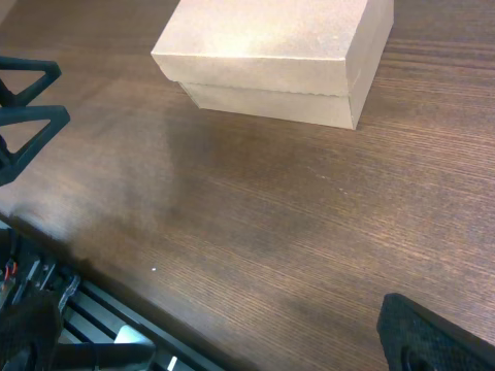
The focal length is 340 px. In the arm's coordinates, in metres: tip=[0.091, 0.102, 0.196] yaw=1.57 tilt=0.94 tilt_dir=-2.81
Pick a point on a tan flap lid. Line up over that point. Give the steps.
Tan flap lid: pixel (279, 45)
Where the gripper would land: (327, 329)
Offset right in the image ≈ 0.003 m
Offset up in the image ≈ 0.208 m
Image right, in the arm's axes = (cos(yaw), sin(yaw)) = (cos(1.57), sin(1.57)) = (0.001, 1.000)
Image up, in the arm's axes = (-sin(yaw), cos(yaw)) = (-1.000, 0.001)
Move = offset right · image right + offset up · image up = 0.003 · (0.001, 1.000) + 0.208 · (-1.000, 0.001) = (-0.208, 0.003) m
Target = tip + move = (0.091, 0.102) + (-0.208, 0.003) = (-0.117, 0.105) m
Distance to move = √((-0.208)² + 0.003²) = 0.208 m
Lined up already (within 0.02 m)? 0.208 ≥ 0.02, so no
